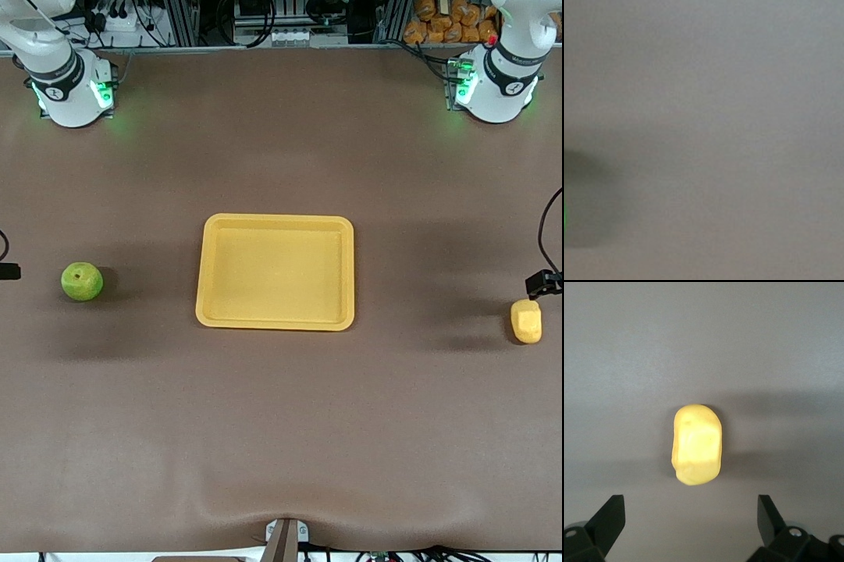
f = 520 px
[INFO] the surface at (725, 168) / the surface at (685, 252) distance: 2.9 inches
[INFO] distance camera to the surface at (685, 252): 15.5 inches
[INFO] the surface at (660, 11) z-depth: 12.9 inches
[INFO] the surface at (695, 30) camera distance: 13.2 inches
